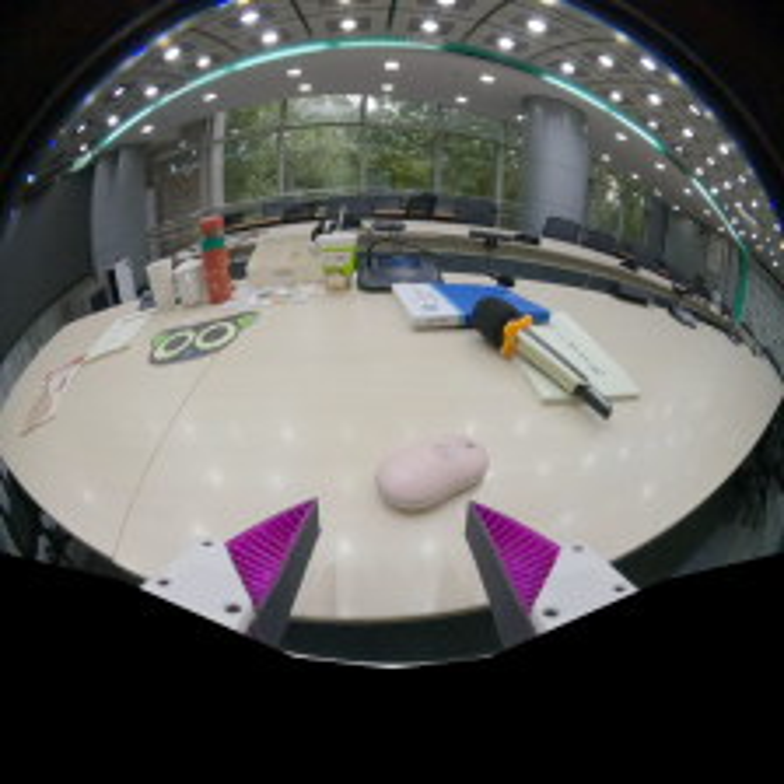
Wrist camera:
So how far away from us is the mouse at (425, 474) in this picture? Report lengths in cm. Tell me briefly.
The depth at the mouse at (425, 474) is 23.8 cm.
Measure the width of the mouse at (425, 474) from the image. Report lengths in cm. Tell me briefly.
The mouse at (425, 474) has a width of 5.0 cm.
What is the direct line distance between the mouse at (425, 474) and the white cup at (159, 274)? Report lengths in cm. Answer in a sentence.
The direct distance between the mouse at (425, 474) and the white cup at (159, 274) works out to 79.1 cm.
